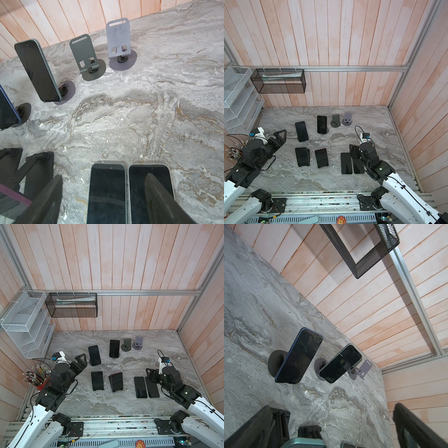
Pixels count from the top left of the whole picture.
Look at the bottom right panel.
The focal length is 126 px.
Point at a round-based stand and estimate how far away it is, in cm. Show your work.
Pixel: (275, 361)
Opposite edges: (269, 372), (280, 350)
Size in pixels = √((280 − 269)² + (372 − 350)²) = 25 px
Actual size ≈ 6.7 cm
Distance from the camera = focal length × actual size ÷ size in pixels = 126 × 6.7 ÷ 25 = 33.8 cm
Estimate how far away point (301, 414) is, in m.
0.350
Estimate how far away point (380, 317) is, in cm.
63.8
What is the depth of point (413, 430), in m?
0.070
